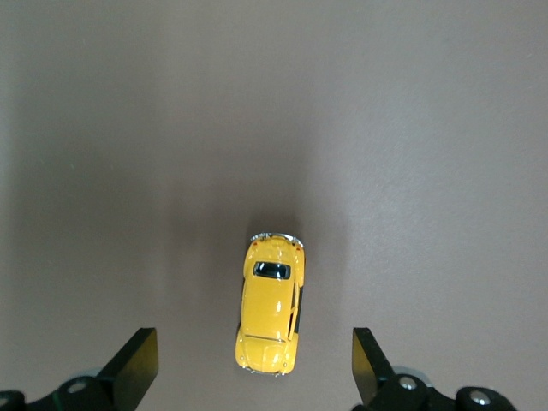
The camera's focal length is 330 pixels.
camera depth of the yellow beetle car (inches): 9.2
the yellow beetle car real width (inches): 1.6
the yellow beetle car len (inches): 3.9
